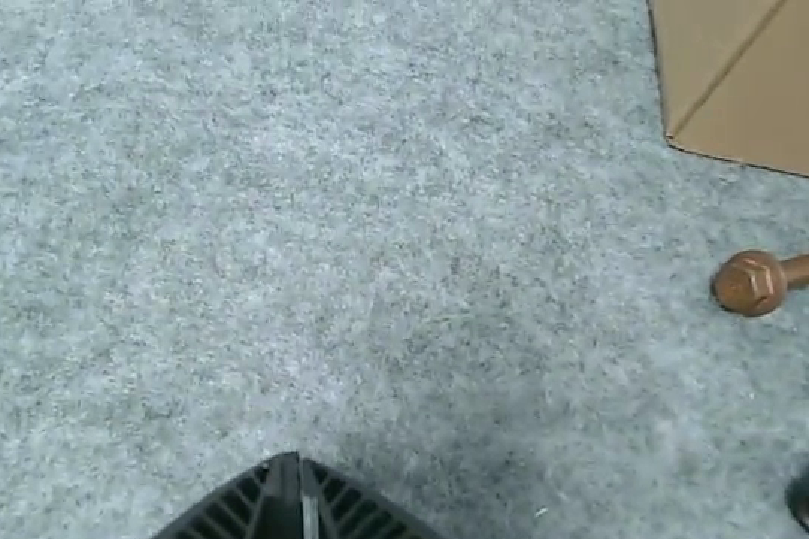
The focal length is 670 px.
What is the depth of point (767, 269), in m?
0.200
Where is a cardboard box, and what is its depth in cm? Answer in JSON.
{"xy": [739, 60], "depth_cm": 20.9}
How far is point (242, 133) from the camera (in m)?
0.212
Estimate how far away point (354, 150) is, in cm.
21.6
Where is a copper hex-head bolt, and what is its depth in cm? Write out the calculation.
Position in the image: (753, 282)
Edge pixels: (767, 253), (767, 312)
Size in pixels = 312 − 253 = 59 px
Real size ≈ 1.8 cm
Distance = focal length × real size / size in pixels = 670 × 1.8 / 59 = 20.4 cm
